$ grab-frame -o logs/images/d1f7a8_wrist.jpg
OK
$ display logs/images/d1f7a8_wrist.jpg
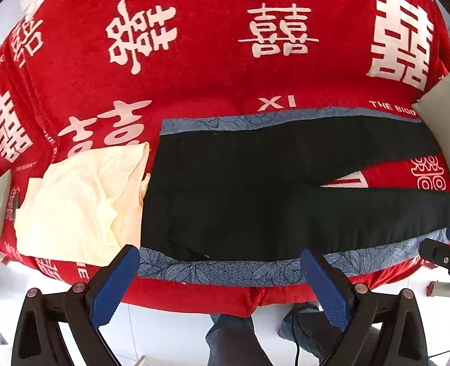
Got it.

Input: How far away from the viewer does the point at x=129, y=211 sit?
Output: 38.1 cm
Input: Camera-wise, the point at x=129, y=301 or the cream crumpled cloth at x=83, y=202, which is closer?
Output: the point at x=129, y=301
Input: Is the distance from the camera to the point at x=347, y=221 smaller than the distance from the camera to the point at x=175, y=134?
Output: yes
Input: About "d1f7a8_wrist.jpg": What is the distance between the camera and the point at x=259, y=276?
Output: 30.6 cm
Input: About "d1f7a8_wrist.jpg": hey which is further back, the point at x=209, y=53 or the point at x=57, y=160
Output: the point at x=57, y=160
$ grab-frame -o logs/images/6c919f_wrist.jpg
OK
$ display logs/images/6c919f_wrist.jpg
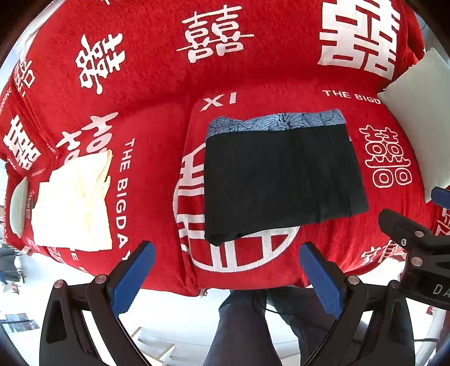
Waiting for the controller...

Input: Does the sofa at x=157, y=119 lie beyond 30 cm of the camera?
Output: yes
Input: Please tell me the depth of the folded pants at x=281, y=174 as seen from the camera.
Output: 26.0 cm
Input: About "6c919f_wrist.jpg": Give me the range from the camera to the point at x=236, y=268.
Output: 31.4 cm
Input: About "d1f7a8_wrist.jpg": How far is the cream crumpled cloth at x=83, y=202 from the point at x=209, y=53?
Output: 48.7 cm
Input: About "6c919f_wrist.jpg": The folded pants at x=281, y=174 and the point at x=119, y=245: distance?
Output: 38.6 cm
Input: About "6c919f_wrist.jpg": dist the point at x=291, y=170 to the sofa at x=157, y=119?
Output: 39.9 cm
